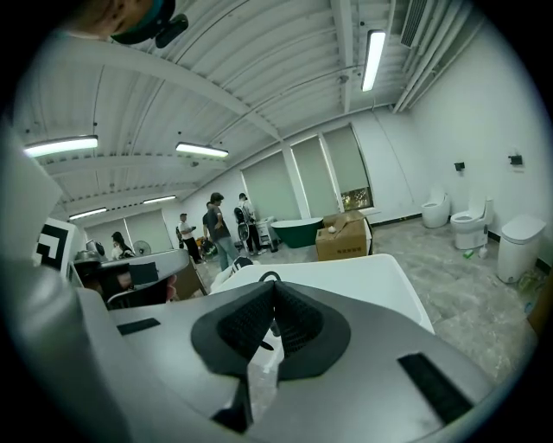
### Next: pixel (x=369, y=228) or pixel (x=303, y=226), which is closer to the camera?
pixel (x=369, y=228)

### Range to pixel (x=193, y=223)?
5.20 meters

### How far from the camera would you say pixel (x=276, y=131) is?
2.73 meters

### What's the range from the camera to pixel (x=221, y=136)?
2.32 meters

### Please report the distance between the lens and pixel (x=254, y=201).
3.96 meters

